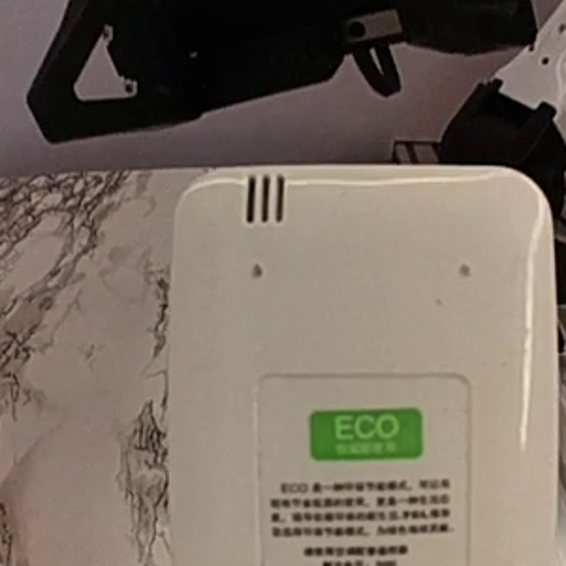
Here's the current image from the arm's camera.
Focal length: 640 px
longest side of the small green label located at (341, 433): 1.5 centimeters
